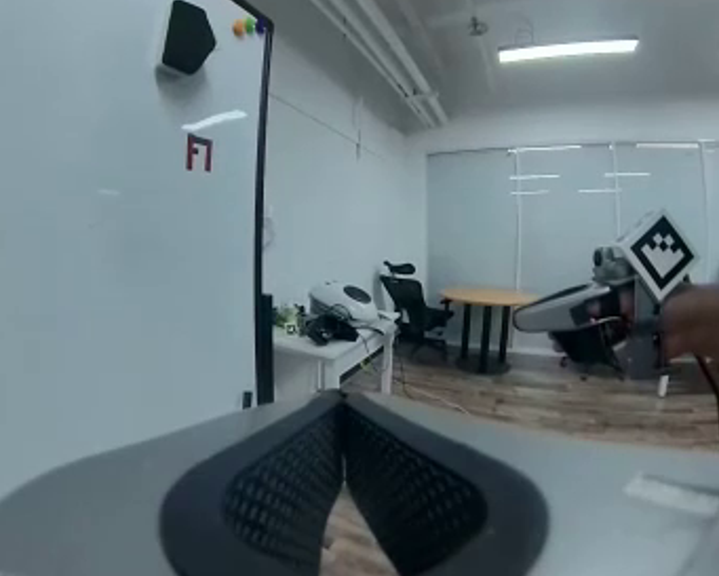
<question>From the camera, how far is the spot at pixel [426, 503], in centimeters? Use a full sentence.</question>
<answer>The spot at pixel [426, 503] lies at roughly 7.6 cm from the camera.</answer>
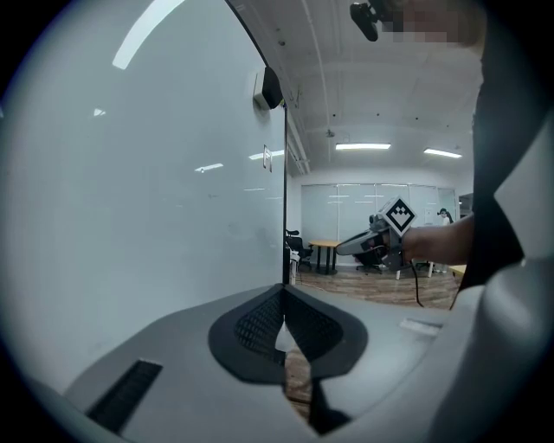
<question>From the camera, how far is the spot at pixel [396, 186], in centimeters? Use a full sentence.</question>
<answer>The spot at pixel [396, 186] lies at roughly 291.3 cm from the camera.</answer>
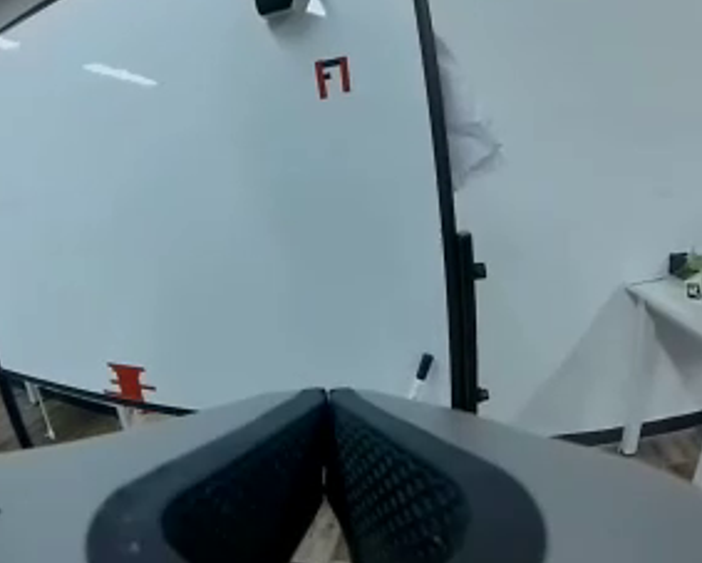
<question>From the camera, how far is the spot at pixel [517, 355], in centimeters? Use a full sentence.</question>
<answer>The spot at pixel [517, 355] lies at roughly 153.9 cm from the camera.</answer>
